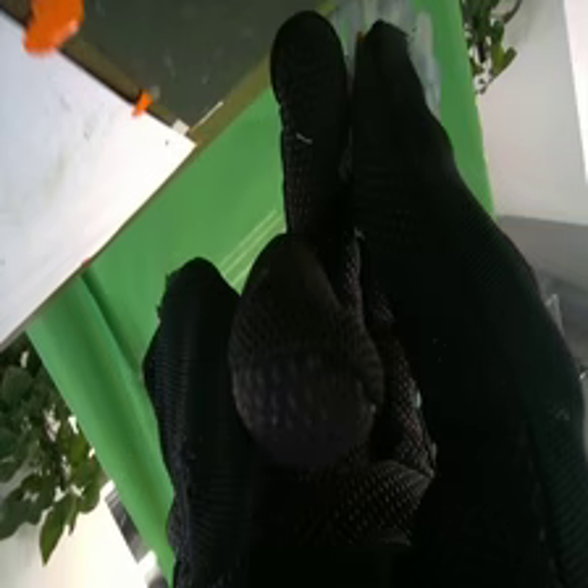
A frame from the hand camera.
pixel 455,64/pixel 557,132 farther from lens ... Pixel 557,132
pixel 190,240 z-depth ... 126 cm
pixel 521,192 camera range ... 284 cm
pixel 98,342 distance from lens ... 123 cm
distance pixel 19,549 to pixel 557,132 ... 462 cm
